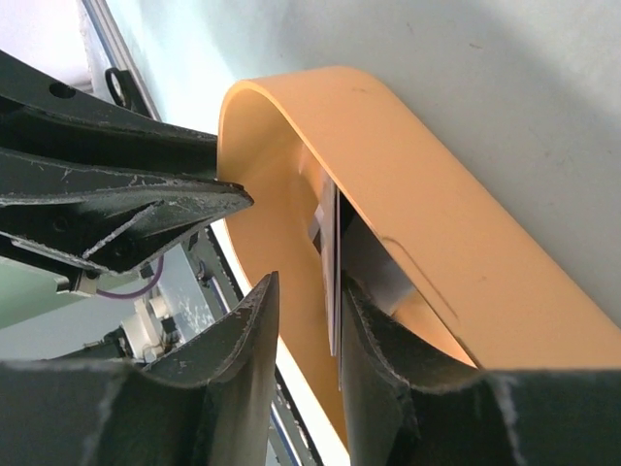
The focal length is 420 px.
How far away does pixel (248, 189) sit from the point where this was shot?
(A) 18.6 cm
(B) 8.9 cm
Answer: A
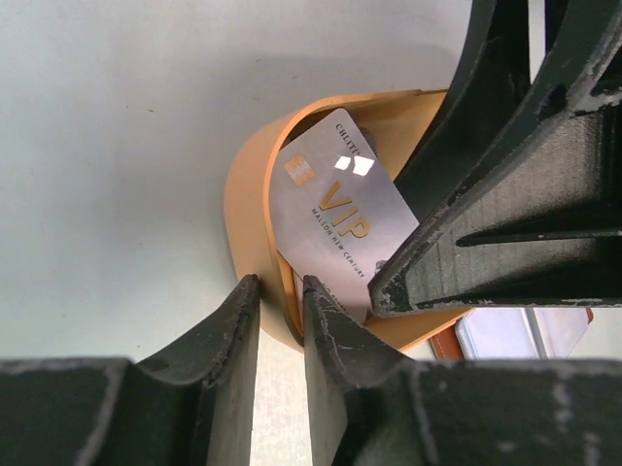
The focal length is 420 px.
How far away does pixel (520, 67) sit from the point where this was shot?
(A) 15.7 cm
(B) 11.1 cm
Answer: A
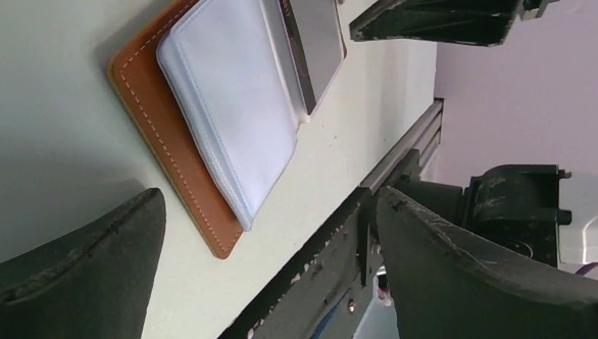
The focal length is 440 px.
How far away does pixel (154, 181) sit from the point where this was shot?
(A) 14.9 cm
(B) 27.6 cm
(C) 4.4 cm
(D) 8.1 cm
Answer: A
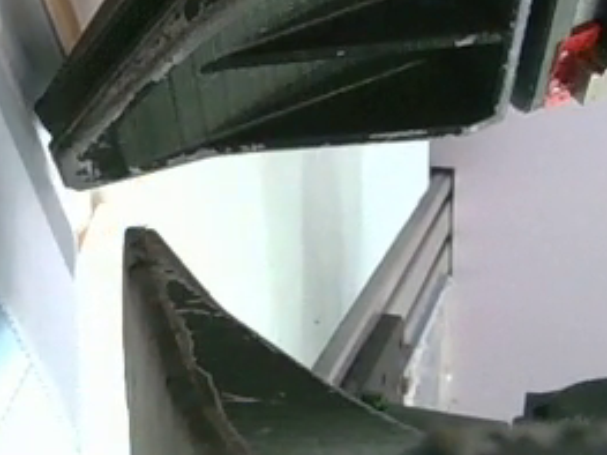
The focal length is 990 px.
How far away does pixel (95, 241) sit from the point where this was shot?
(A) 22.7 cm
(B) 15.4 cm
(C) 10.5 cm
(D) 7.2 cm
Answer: A
